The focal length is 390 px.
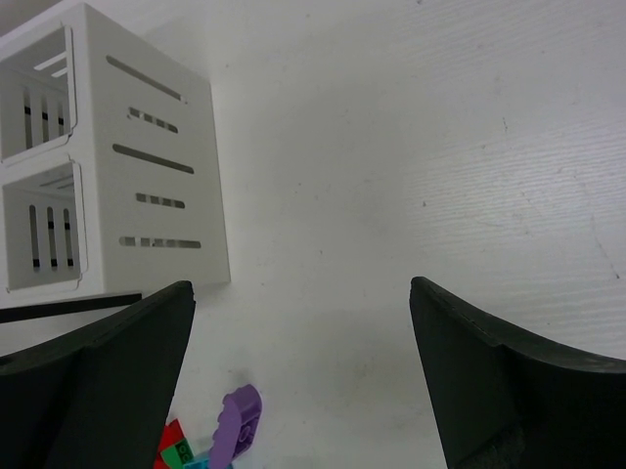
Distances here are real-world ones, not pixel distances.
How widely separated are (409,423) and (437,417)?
18.2 cm

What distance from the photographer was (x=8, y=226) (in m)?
0.267

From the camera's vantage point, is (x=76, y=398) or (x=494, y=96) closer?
(x=76, y=398)

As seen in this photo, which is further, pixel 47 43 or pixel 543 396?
pixel 47 43

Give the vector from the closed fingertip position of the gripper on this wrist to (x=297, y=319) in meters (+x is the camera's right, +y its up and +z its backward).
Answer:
(-0.009, -0.048, -0.168)

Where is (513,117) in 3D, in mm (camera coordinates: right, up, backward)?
(135, 81, -260)

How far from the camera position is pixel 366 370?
0.293 m

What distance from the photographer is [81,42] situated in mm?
244

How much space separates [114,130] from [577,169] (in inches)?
11.86

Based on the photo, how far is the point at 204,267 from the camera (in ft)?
1.036

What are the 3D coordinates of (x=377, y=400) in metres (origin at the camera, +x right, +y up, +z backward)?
(0.047, -0.122, -0.288)

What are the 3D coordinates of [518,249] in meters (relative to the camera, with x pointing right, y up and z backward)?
(0.136, -0.008, -0.255)

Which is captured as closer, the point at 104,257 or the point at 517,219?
the point at 104,257

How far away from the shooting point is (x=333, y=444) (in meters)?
0.300

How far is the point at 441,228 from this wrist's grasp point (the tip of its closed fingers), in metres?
0.161

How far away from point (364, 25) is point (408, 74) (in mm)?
58

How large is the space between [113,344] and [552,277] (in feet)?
0.834

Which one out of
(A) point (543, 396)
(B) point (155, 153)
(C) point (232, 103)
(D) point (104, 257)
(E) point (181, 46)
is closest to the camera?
(A) point (543, 396)

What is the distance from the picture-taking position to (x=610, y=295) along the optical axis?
0.768 ft

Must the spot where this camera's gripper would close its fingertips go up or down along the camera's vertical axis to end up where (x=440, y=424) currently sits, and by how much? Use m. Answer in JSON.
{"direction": "down", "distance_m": 0.037}

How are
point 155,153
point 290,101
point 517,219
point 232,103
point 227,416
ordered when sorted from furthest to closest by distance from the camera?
1. point 232,103
2. point 290,101
3. point 227,416
4. point 155,153
5. point 517,219

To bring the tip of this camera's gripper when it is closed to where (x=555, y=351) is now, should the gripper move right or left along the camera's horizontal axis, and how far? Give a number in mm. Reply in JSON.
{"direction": "right", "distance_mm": 54}

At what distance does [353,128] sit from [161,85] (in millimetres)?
155

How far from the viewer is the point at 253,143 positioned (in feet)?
1.122

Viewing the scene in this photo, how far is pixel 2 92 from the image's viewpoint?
27.9 cm

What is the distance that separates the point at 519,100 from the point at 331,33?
0.517 feet

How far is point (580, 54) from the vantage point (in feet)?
0.808
